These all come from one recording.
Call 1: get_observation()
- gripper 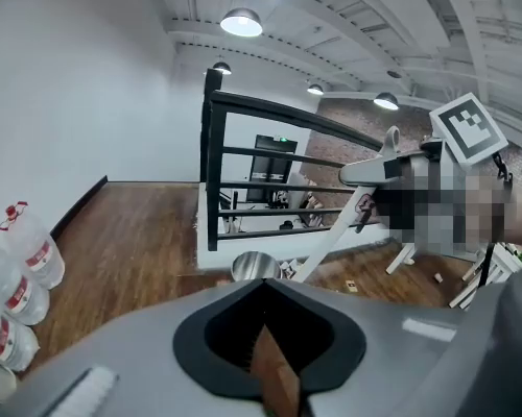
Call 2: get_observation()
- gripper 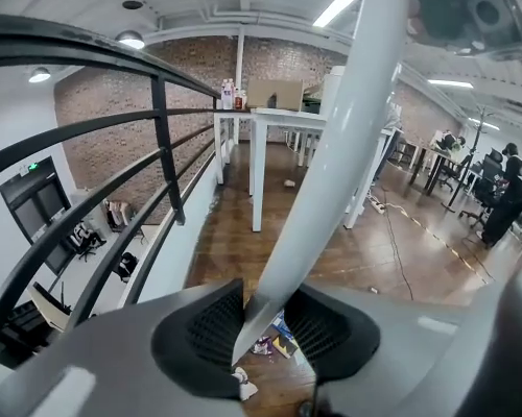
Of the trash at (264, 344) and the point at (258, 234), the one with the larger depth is the point at (258, 234).
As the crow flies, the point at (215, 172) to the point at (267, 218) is 0.8 m.
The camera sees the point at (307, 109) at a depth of 0.8 m.
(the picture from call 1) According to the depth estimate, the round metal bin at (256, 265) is 0.8 m from the camera.
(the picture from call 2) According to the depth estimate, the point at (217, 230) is 1.1 m from the camera.
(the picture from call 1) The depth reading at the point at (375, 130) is 3.7 m.
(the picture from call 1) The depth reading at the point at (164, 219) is 1.2 m.
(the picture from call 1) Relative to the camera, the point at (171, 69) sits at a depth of 3.2 m.
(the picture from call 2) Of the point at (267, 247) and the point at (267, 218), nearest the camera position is the point at (267, 247).
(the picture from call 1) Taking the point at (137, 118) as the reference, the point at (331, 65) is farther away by 1.1 m.
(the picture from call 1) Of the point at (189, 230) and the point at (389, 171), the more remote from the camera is the point at (189, 230).
